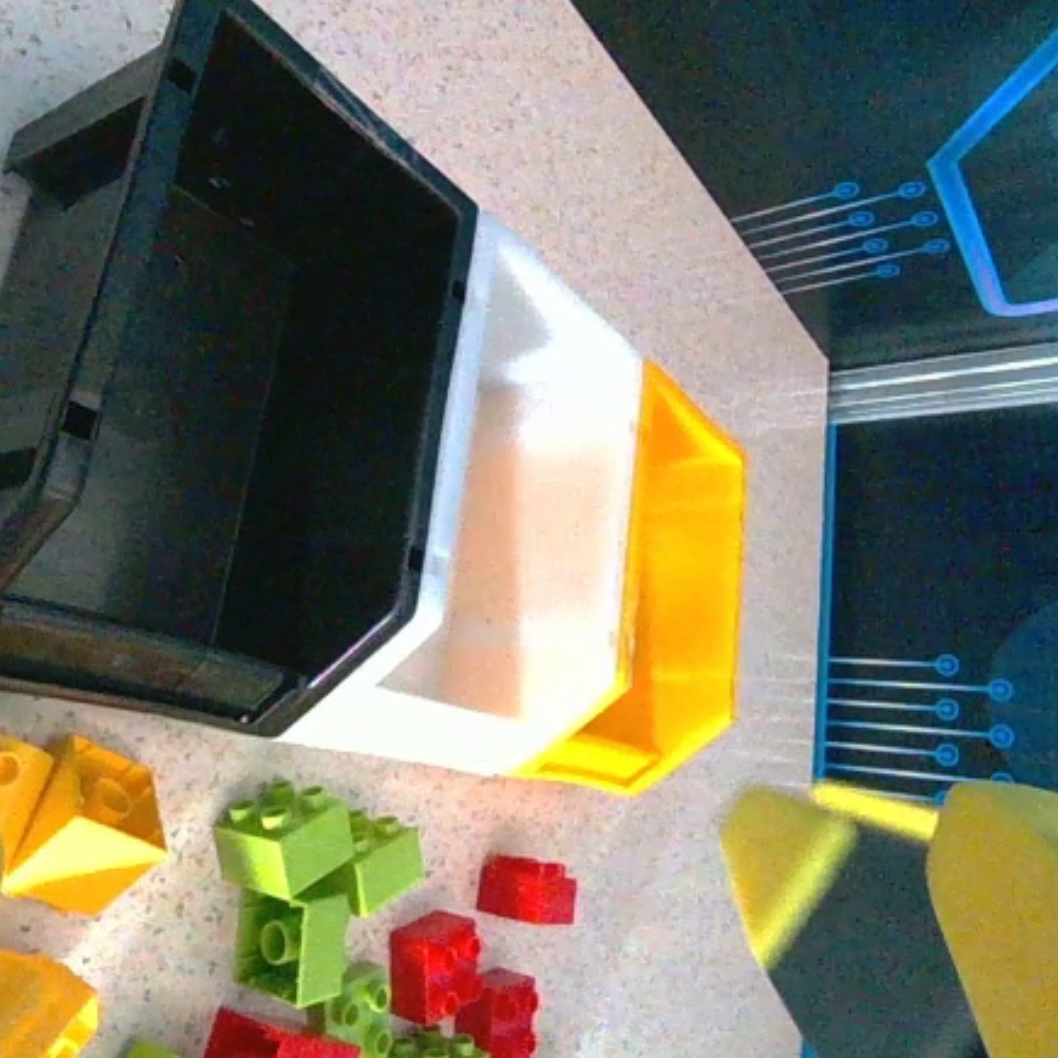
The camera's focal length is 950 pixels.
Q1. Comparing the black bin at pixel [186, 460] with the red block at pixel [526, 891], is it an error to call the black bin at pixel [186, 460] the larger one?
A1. no

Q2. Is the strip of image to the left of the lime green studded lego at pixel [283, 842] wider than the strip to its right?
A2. no

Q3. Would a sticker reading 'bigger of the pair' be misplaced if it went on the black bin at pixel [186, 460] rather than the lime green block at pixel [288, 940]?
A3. no

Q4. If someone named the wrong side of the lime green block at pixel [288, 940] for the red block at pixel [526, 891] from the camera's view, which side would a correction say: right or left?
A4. right

